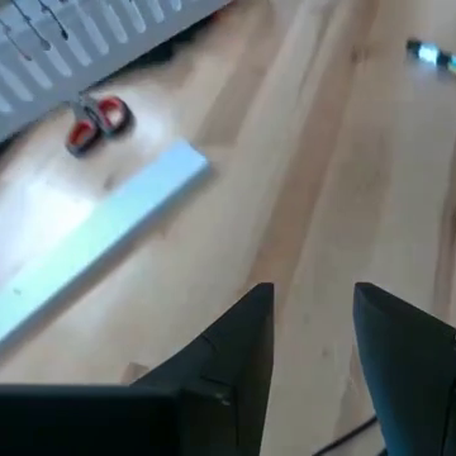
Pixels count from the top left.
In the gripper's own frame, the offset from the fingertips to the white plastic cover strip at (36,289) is 7 inches to the left, 4 inches down and 7 inches forward.
